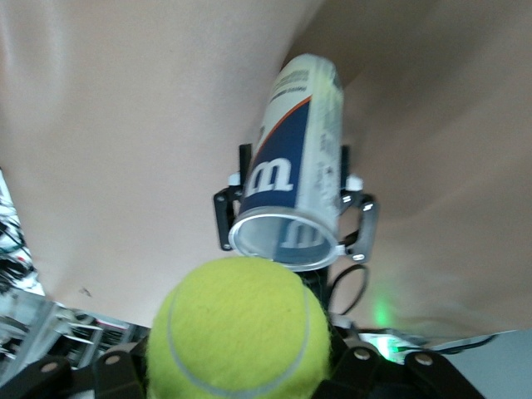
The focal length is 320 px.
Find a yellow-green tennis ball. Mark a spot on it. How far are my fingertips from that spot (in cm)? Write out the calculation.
Where the fingertips would meet: pixel (246, 317), depth ≈ 16.4 cm
Yellow-green tennis ball: pixel (241, 330), depth ≈ 10.8 cm
Ahead = object depth − fingertip depth = 10.8 − 16.4 = -5.6 cm
Right of the fingertips ≈ 0.2 cm
Down from the fingertips ≈ -1.6 cm
Total distance = √(ahead² + right² + down²) = √((-5.6)² + 0.2² + (-1.6)²) = 5.8 cm
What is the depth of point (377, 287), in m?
0.713
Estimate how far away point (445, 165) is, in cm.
41.4
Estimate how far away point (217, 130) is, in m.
0.422
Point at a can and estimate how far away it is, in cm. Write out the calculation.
Pixel: (285, 224)
Edge pixels: (255, 148), (339, 173)
Apparent size = √((339 − 255)² + (173 − 148)²) = 88 px
Actual size ≈ 7.0 cm
Distance = focal length × actual size / apparent size = 320 × 7.0 / 88 = 25.5 cm
